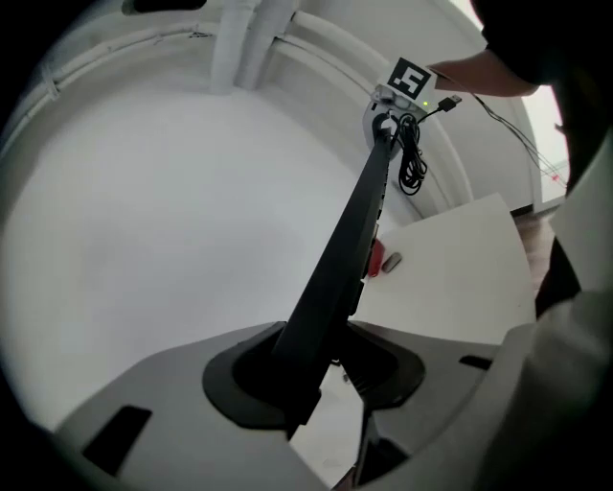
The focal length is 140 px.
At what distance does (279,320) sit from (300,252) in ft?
0.821

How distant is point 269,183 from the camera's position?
1.760ft

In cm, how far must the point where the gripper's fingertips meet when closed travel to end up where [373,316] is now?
50.6

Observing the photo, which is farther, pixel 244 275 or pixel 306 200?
pixel 306 200

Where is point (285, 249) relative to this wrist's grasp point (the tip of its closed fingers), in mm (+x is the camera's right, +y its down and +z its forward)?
(-92, -45, 403)

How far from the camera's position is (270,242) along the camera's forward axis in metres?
0.491

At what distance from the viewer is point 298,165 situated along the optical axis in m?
0.626

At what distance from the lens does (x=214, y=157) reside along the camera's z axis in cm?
44.4

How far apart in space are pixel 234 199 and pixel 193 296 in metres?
0.334

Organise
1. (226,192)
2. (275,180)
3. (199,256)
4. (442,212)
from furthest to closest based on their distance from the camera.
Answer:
(442,212) → (275,180) → (226,192) → (199,256)

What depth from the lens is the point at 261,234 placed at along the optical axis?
0.480 m

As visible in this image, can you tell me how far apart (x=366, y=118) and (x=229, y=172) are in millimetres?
480

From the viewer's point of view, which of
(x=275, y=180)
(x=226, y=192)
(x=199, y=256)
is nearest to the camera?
(x=199, y=256)

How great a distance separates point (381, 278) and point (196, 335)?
703 millimetres

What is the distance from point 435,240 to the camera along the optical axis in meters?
0.469

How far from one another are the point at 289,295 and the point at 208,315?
0.262m

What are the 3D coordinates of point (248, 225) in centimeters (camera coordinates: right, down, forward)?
(-20.5, -7.3, 46.5)

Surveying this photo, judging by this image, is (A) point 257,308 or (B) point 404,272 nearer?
(A) point 257,308

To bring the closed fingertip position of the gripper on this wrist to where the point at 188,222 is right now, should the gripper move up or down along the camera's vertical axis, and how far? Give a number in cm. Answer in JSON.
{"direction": "up", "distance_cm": 12.9}

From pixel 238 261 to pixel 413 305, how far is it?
58.3 centimetres

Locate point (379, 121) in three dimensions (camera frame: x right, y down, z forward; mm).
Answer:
(133, -240, 207)

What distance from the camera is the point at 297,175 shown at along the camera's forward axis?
61.0 cm

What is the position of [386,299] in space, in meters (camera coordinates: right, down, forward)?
(0.298, 0.202, 0.505)

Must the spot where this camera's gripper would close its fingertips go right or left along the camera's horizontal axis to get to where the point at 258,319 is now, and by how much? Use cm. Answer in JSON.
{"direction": "left", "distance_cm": 16.7}

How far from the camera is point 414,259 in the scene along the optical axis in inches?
20.04

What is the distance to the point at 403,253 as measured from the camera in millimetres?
572
